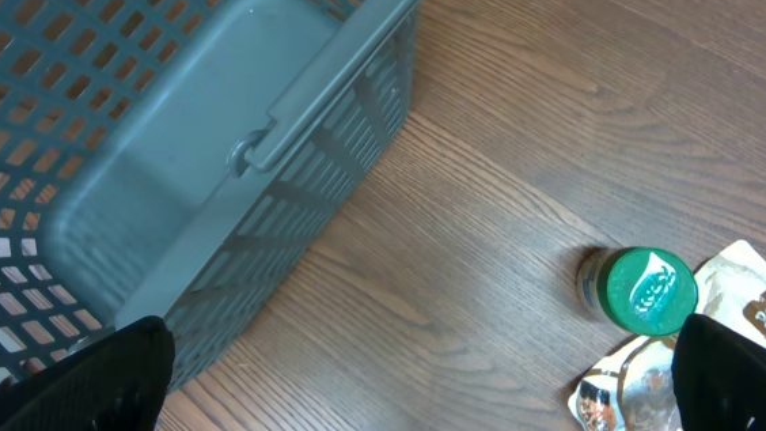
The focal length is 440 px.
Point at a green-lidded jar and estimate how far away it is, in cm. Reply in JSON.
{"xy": [634, 280], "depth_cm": 32.3}
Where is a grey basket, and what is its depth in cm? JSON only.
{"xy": [194, 70], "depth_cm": 44.5}
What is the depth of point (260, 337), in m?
0.43
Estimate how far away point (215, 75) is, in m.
0.44
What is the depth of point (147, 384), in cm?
8.8
